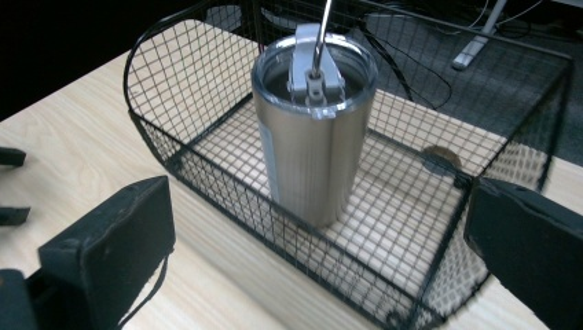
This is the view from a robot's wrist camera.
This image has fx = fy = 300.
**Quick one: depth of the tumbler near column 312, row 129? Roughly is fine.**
I'd estimate 204 mm.

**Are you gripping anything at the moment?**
No, nothing is in the gripper.

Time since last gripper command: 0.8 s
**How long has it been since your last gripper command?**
0.8 seconds

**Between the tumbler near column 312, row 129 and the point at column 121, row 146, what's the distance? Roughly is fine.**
approx 322 mm

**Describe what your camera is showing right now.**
A metallic tumbler with a clear lid and a metal straw stands inside a black wire basket, with dark gripper fingers at the edges of the view.

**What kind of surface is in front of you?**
It is a light wood-grain tabletop.

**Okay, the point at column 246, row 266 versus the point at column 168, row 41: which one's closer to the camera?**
The point at column 246, row 266 is closer.

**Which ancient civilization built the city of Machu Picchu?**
The Inca civilization built Machu Picchu.

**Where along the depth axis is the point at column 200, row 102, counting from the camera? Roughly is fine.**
Approximately 456 mm.

